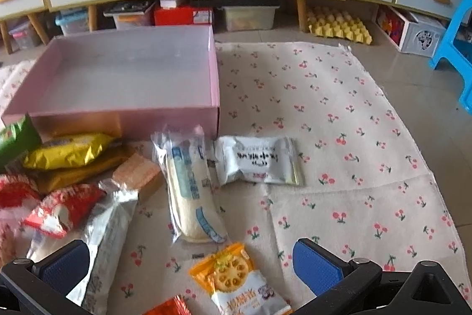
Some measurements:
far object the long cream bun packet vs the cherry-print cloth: The cherry-print cloth
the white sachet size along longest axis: 86mm
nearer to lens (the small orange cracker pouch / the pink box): The small orange cracker pouch
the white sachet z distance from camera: 296mm
